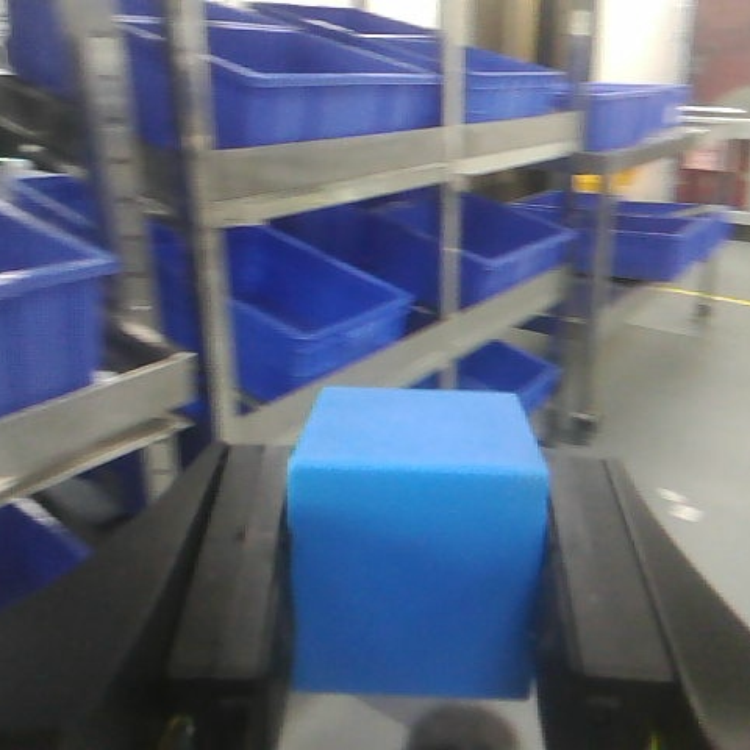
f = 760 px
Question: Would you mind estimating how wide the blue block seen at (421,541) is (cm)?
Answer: Approx. 3cm.

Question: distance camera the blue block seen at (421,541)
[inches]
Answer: Approx. 4in.

